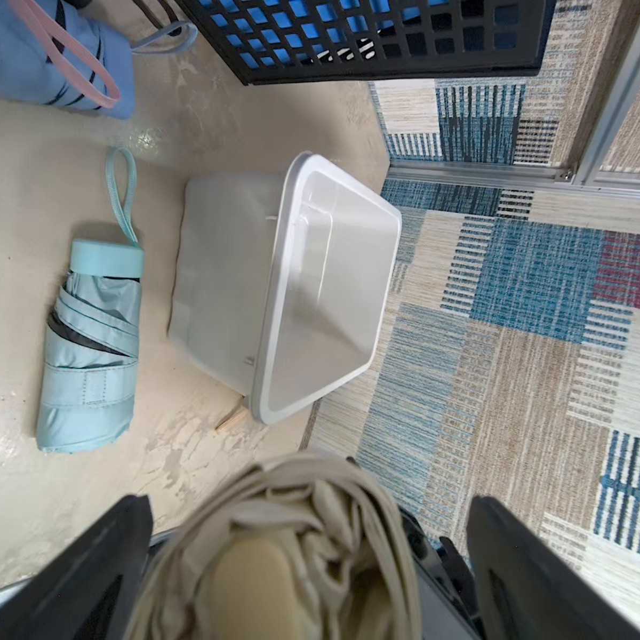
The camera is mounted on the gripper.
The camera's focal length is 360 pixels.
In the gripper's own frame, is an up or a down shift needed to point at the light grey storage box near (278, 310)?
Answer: down
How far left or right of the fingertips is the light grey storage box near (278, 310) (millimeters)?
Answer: 26 mm to the left
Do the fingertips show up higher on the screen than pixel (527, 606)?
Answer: yes
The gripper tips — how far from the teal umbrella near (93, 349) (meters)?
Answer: approx. 0.246 m
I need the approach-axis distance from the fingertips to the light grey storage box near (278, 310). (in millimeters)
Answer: approx. 183 mm
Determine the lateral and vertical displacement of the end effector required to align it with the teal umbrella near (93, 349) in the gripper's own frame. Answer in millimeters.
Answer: 167 mm to the left, then 60 mm down
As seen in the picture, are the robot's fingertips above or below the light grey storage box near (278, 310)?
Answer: below
